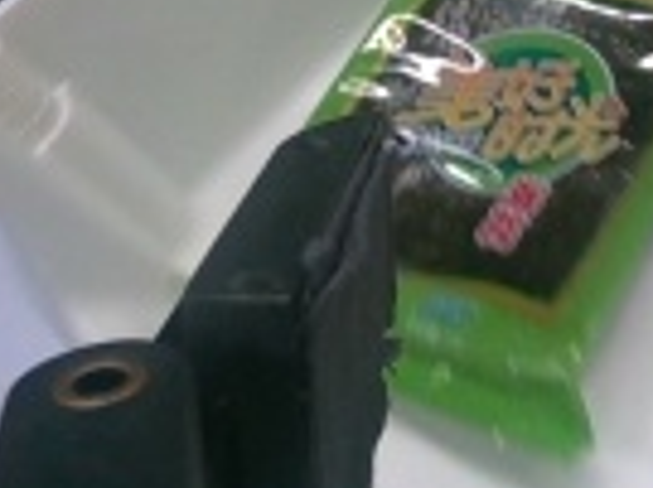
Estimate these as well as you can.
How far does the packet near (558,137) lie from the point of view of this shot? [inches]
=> 9.6 inches
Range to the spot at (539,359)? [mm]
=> 214 millimetres
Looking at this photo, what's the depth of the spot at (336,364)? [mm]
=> 82 millimetres
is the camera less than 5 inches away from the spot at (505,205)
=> nope
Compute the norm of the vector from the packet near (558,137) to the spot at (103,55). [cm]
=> 11.6 centimetres
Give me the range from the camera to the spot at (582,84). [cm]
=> 24.9 centimetres
